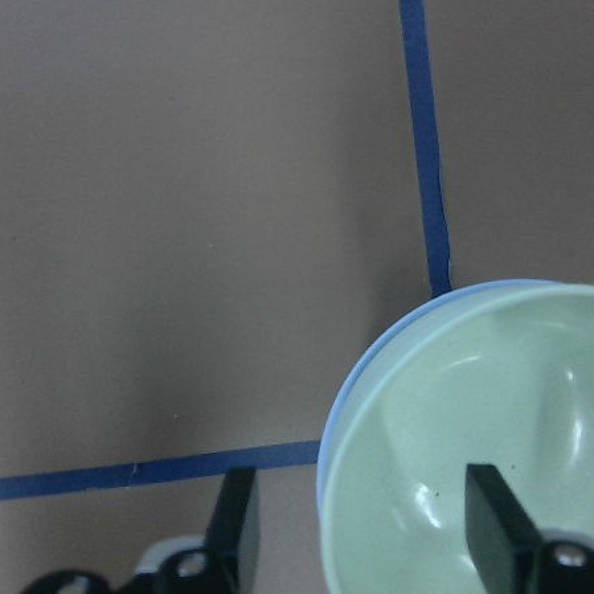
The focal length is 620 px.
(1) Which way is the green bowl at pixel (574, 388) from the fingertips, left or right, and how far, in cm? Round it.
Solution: 9 to the right
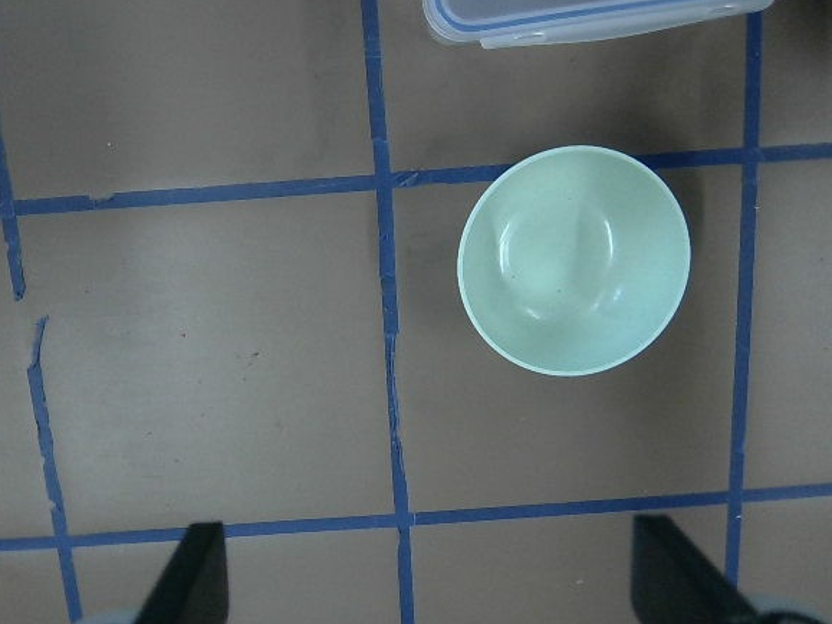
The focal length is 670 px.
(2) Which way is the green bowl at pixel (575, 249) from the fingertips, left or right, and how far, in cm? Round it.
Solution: 12 to the right
